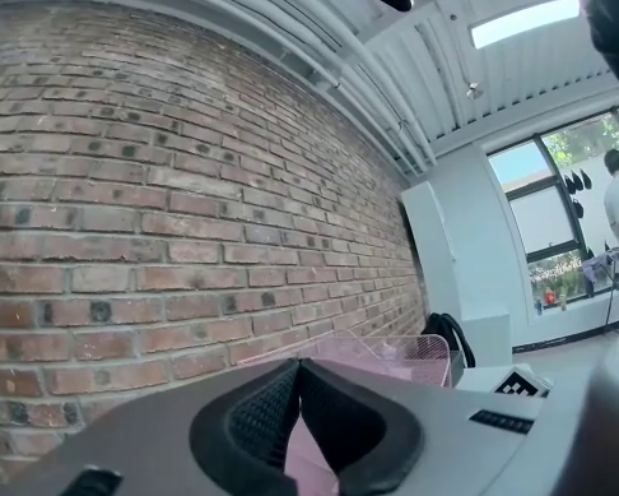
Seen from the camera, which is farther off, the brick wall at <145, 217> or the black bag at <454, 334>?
The black bag

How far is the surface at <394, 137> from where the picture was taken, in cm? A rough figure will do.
181 centimetres

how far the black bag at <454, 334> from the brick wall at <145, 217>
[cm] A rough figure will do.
134 centimetres

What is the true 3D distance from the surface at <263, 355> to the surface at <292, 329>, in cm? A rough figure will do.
11 centimetres

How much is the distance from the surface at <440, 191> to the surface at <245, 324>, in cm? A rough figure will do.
286 centimetres

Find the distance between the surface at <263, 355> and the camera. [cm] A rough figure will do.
41 centimetres

